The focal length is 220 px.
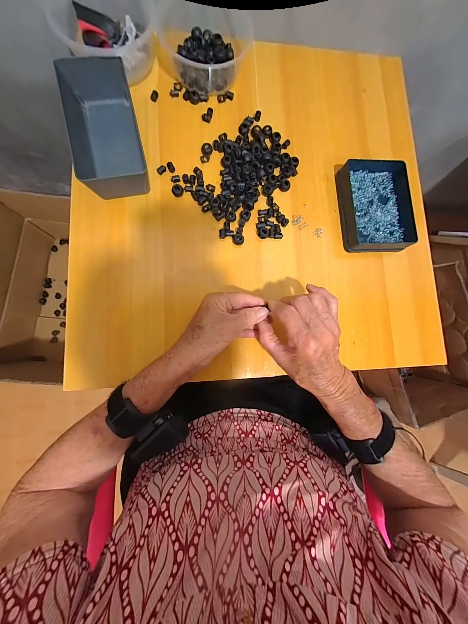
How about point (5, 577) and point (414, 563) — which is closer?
point (5, 577)

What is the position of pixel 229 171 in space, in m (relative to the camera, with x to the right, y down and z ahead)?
(-0.008, -0.232, 0.354)

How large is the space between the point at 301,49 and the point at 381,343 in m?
0.565

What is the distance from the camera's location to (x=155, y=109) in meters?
0.360

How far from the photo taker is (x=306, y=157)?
1.247 feet

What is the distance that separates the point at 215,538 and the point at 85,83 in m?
0.603

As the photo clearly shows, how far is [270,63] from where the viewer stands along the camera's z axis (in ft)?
1.298

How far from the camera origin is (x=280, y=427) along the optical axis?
0.311 m

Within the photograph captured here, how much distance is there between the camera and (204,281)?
1.087ft

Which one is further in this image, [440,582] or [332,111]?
[332,111]

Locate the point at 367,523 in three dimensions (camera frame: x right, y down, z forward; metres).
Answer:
(0.133, 0.210, 0.214)

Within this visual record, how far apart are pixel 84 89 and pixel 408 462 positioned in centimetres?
69.3

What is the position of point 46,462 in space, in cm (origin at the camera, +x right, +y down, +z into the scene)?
(-19.3, 15.6, 22.2)

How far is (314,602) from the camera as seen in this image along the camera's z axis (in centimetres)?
15.4

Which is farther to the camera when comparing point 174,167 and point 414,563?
point 174,167

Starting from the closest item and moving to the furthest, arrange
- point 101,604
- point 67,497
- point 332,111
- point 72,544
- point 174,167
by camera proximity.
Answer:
1. point 101,604
2. point 72,544
3. point 67,497
4. point 174,167
5. point 332,111

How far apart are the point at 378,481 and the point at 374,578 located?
4.62 inches

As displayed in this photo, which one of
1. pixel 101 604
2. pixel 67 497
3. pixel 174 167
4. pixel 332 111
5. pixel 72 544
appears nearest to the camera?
pixel 101 604

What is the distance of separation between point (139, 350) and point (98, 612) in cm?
22.8

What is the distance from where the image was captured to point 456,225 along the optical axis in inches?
50.48

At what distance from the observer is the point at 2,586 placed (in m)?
0.157

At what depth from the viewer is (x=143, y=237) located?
1.089 ft

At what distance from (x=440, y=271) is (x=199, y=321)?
844 millimetres
